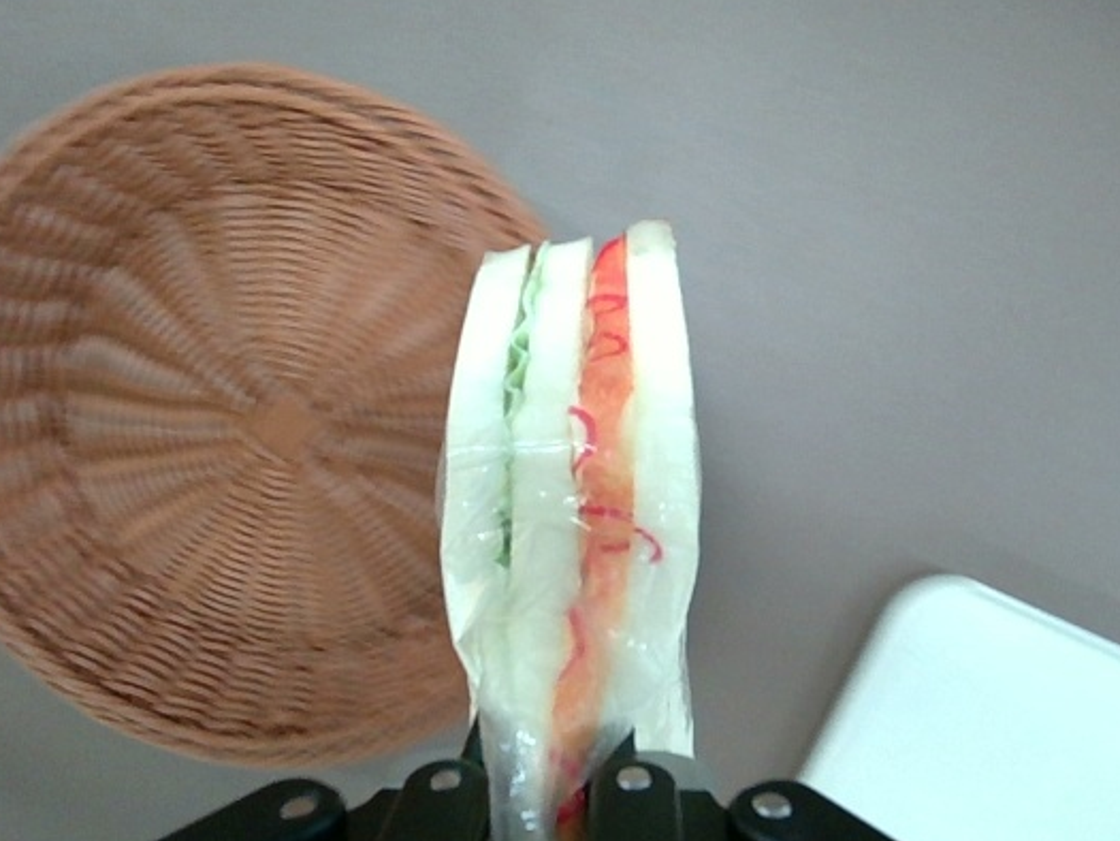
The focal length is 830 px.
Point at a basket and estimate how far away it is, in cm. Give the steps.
Pixel: (205, 278)
Opposite edges: (160, 744), (267, 67)
Apparent size = √((267 − 160)² + (744 − 67)²) = 685 px
Physical size ≈ 28.8 cm
Distance from the camera = focal length × physical size / apparent size = 830 × 28.8 / 685 = 34.9 cm
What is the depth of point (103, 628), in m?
0.373
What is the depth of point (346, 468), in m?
0.384
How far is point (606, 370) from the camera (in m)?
0.148
